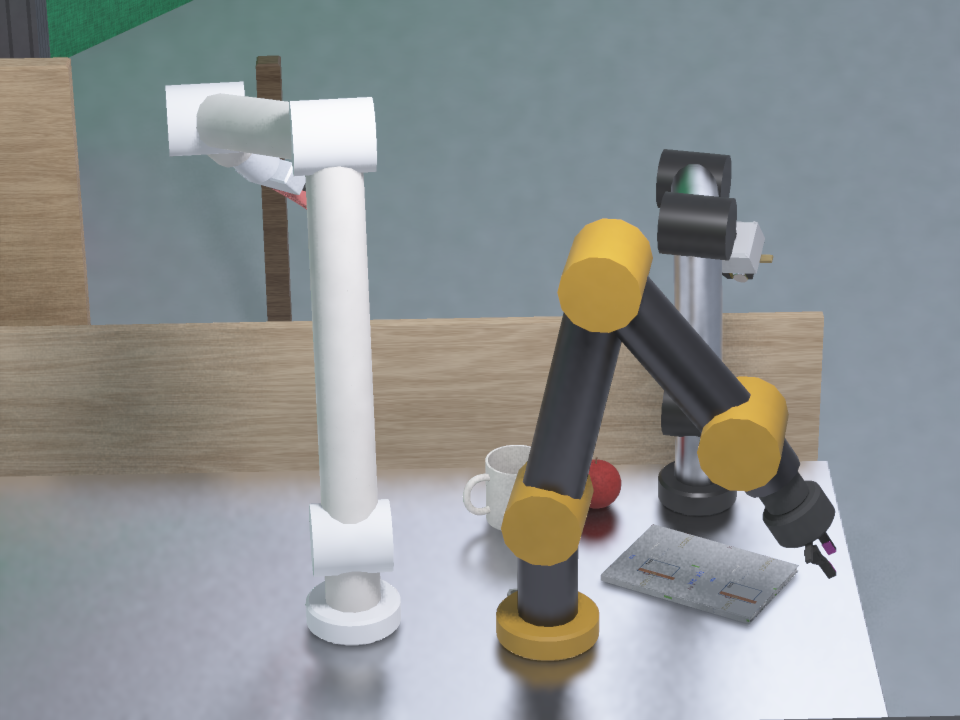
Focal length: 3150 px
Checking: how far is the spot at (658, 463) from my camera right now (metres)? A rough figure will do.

4.5 m

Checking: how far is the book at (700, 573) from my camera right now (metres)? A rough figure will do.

4.1 m

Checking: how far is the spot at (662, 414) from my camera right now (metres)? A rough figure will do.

4.2 m

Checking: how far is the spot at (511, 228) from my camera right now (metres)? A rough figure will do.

6.7 m

